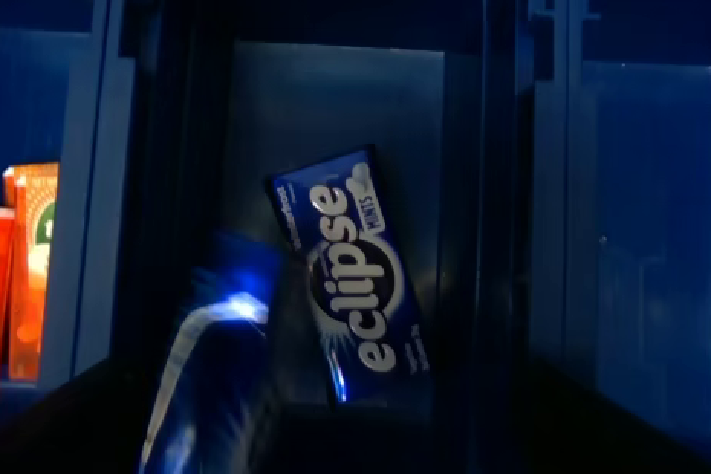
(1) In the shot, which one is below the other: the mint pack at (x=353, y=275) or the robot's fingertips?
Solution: the robot's fingertips
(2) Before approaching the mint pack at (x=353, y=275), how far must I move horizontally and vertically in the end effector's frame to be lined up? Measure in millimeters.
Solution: right 5, down 27
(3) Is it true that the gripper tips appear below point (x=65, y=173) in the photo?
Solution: yes
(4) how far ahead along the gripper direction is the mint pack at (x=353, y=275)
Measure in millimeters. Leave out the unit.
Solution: 64
